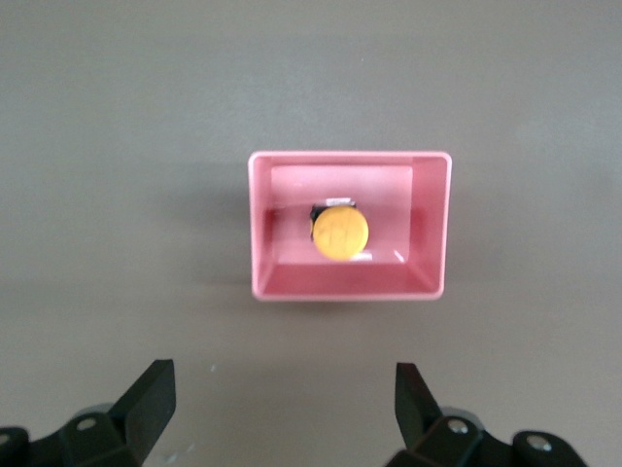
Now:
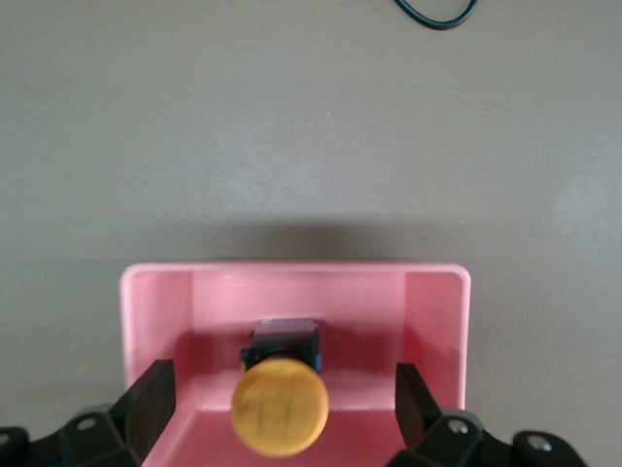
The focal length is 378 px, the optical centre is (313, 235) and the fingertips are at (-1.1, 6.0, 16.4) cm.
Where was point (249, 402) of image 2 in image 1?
[324, 227]
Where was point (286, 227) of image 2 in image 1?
[333, 139]
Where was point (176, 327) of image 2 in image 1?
[266, 203]
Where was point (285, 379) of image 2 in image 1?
[344, 215]
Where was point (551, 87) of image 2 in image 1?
[518, 38]
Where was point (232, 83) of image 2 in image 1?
[296, 38]
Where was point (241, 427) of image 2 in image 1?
[320, 242]
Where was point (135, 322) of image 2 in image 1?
[255, 189]
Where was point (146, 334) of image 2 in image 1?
[259, 199]
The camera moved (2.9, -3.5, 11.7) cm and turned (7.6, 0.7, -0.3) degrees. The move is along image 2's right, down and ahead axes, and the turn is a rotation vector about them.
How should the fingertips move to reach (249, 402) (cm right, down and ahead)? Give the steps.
Same point in image 1: (324, 227)
Lens distortion: small
Corrected for the turn = (324, 227) rotated by (-7.6, -0.7, 0.3) degrees = (319, 277)
Shift in y = 277 − 402 = -125 px
Pixels from centre = 277 − 235 = 42 px
Depth = (focal length × move down − pixels from centre × move ahead) ÷ shift = (378 × (-3.5) − 42 × 11.7) ÷ (-125) = (-1323 − 491.4) ÷ (-125) = -1814.4 ÷ (-125) = 14.5 cm
Right of the camera = (x − centre x) × depth ÷ focal length = (249 − 313) × 14.5 ÷ 378 = -2.5 cm
Down from the camera = (y − centre y) × depth ÷ focal length = (402 − 235) × 14.5 ÷ 378 = 6.4 cm
From the fingertips = (right, down, depth) − fingertips = (-2.5, 6.4, 14.5) − (-1.1, 6.0, 16.4) = (-1.4, 0.4, -1.9) cm
If I closed now, would that point be between the fingertips? yes
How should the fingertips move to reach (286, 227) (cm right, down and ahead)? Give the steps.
Same point in image 1: (333, 139)
Lens distortion: small
Corrected for the turn = (333, 139) rotated by (-7.6, -0.7, 0.3) degrees = (328, 191)
Shift in x = 328 − 286 = 42 px
Pixels from centre = 328 − 313 = 15 px
Depth = (focal length × move right − pixels from centre × move ahead) ÷ shift = (378 × 2.9 − 15 × 11.7) ÷ 42 = (1096.2 − 175.5) ÷ 42 = 920.7 ÷ 42 = 21.9 cm
Right of the camera = (x − centre x) × depth ÷ focal length = (286 − 313) × 21.9 ÷ 378 = -1.6 cm
Down from the camera = (y − centre y) × depth ÷ focal length = (227 − 235) × 21.9 ÷ 378 = -0.5 cm
From the fingertips = (right, down, depth) − fingertips = (-1.6, -0.5, 21.9) − (-1.1, 6.0, 16.4) = (-0.5, -6.5, 5.5) cm
If I closed now, would that point be between the fingertips? no
